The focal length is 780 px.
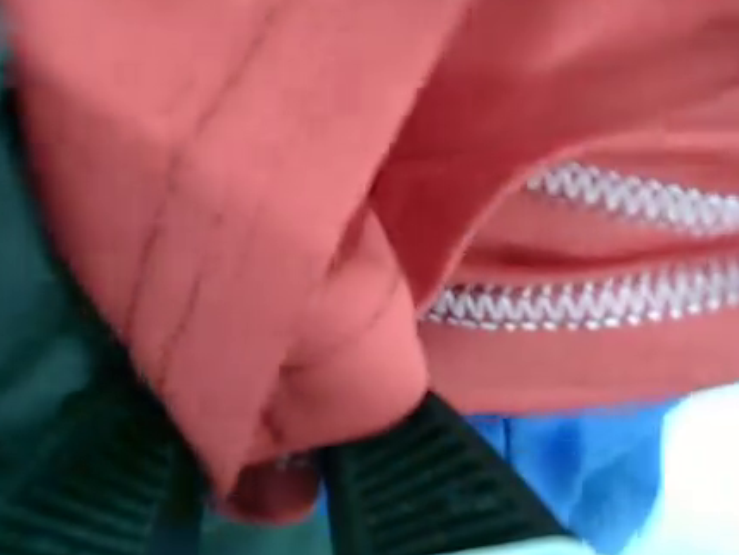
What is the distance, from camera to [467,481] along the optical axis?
0.095 m

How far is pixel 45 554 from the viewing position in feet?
0.267

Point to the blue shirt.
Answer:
(583, 459)

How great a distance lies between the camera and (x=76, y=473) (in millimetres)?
92

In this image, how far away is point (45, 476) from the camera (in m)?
0.090

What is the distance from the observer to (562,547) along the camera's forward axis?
83 millimetres

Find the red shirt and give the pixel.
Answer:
[271,69]

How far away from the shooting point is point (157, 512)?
88 mm
